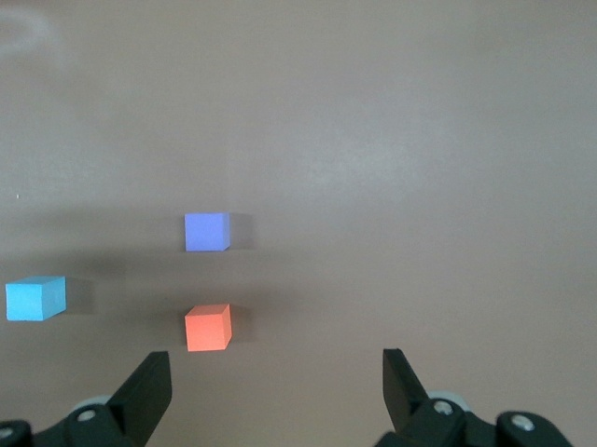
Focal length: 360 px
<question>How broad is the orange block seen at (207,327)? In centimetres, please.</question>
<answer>7.5</answer>
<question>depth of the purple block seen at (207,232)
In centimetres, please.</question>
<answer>57.4</answer>
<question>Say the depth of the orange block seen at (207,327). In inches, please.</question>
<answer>23.2</answer>
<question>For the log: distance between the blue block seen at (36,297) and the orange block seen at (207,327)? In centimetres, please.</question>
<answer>28.3</answer>
